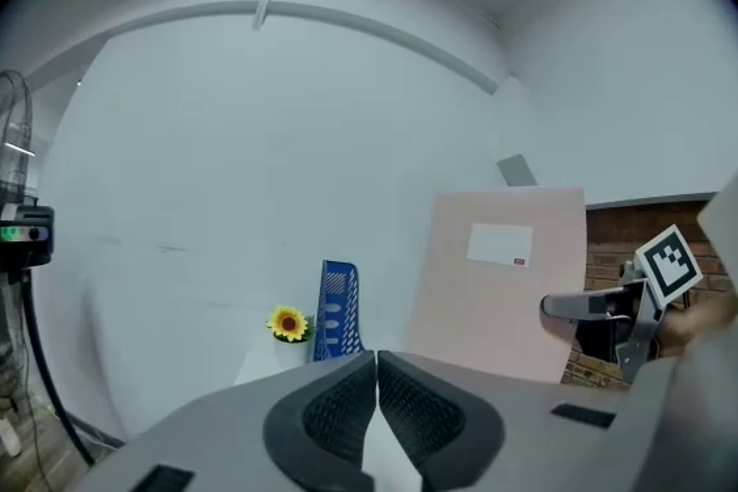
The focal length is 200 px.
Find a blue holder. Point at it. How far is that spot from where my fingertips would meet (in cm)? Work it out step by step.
Where the fingertips would meet: pixel (385, 347), depth ≈ 11.0 cm
Blue holder: pixel (333, 311), depth ≈ 54.0 cm
Ahead = object depth − fingertip depth = 54.0 − 11.0 = 43.0 cm
Right of the fingertips ≈ -11.5 cm
Down from the fingertips ≈ 10.3 cm
Total distance = √(ahead² + right² + down²) = √(43.0² + (-11.5)² + 10.3²) = 45.7 cm
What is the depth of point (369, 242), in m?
0.634
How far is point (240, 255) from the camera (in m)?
0.512
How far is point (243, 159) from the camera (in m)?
0.505
